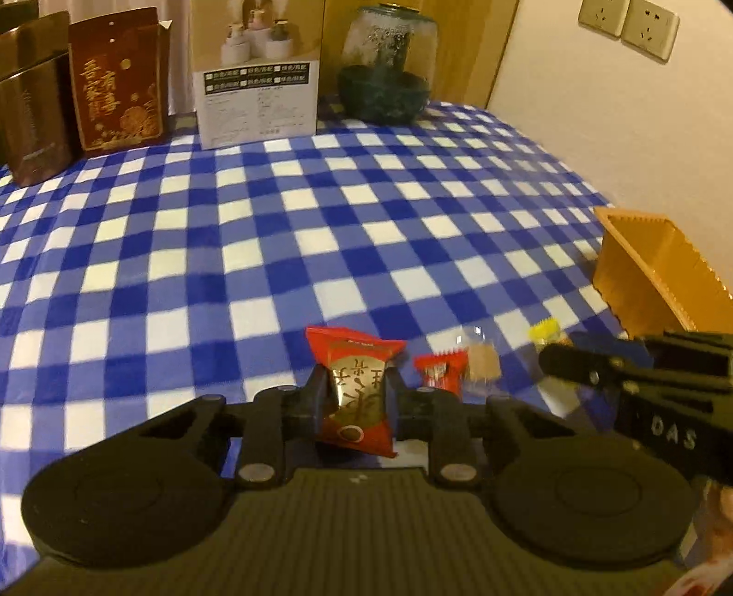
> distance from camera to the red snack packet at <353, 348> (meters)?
0.154m
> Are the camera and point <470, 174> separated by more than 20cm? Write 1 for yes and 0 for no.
1
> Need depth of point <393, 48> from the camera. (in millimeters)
330mm
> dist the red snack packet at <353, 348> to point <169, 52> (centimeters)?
39.9cm
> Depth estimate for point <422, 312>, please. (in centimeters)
21.8cm
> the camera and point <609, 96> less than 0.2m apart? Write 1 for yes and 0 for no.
0
